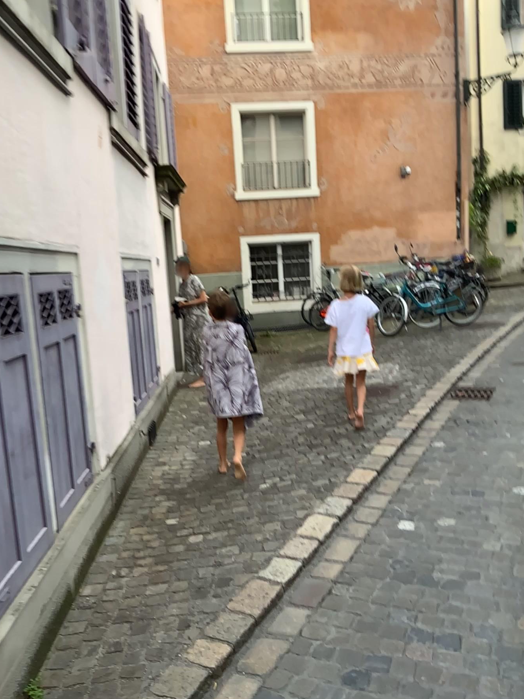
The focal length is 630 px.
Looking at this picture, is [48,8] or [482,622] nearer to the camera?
[482,622]

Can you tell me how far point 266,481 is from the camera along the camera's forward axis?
4.00 meters

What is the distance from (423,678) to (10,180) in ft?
7.68

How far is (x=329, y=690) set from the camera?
212cm

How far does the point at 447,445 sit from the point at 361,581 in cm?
187

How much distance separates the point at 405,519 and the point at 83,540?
1.64 meters

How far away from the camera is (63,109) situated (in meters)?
3.25

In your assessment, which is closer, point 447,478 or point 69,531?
point 69,531

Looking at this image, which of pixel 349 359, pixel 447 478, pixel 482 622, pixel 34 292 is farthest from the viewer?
pixel 349 359

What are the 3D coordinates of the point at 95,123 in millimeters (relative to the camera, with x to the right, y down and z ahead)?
(-1054, -1430, 4009)

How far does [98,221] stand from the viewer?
395cm

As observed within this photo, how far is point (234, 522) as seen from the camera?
3424 millimetres

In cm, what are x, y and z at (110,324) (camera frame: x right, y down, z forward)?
(-100, -16, 416)

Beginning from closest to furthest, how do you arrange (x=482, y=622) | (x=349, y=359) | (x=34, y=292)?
(x=482, y=622)
(x=34, y=292)
(x=349, y=359)

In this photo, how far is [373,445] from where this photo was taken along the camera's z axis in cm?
442

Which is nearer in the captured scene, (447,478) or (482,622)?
(482,622)

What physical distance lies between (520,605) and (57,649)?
6.00 ft

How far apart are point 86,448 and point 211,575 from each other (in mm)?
1026

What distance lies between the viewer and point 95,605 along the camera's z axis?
2.72 m

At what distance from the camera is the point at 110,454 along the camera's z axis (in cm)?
390

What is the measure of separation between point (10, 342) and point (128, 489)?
1.99 m

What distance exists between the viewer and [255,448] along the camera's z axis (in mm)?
4763

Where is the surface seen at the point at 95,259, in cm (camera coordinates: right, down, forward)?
(-100, -54, 381)
